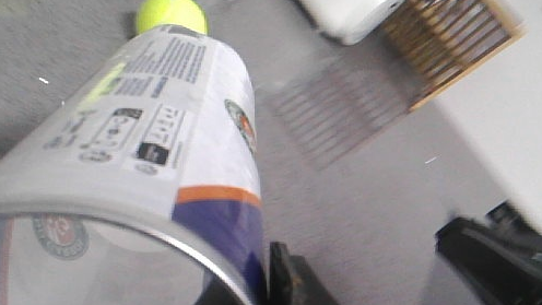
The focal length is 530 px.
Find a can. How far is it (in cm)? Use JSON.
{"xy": [89, 282], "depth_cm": 15.9}
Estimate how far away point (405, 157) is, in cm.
89.5
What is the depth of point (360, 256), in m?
0.587
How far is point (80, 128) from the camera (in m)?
0.127
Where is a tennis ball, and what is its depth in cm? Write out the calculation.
Location: (166, 7)
Edges: (138, 12), (203, 13)
Apparent size = √((203 - 138)² + (13 - 12)²) = 65 px
Real size ≈ 6.2 cm
Distance from the camera = focal length · real size / apparent size = 530 · 6.2 / 65 = 50.6 cm
